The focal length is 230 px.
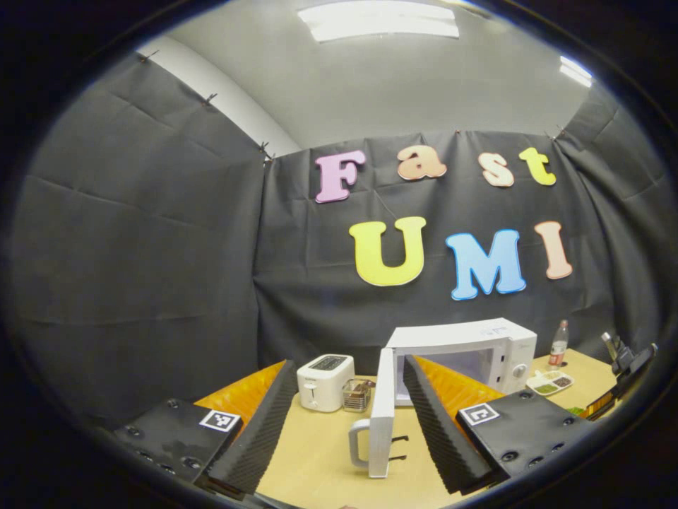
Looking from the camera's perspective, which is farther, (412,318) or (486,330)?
(412,318)

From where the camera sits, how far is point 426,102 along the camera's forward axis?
1.769 m

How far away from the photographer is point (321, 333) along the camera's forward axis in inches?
37.87

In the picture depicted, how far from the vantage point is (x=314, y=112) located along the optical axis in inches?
86.93

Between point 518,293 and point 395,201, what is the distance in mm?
792

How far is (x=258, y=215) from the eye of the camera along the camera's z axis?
1.212m

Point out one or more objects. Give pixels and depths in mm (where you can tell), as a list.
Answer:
- small wire holder (357, 394)
- white microwave (491, 343): 468 mm
- white toaster (325, 382): 572 mm
- wooden table (321, 452)
- bottle (560, 344)

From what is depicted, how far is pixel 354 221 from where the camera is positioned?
1.093m

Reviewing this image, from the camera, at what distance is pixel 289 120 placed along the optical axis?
2342mm

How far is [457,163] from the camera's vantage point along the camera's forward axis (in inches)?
40.37

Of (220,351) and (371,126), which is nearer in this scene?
(220,351)

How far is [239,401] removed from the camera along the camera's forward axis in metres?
0.081

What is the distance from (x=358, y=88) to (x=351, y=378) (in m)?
2.747

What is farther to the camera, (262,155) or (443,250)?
(262,155)

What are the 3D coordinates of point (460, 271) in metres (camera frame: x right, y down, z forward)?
(0.538, 0.081, 0.893)

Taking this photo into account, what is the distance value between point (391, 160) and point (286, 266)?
87.8cm

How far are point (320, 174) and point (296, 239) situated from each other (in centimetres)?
46.5

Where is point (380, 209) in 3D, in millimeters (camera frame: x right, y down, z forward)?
(203, -252, 1079)
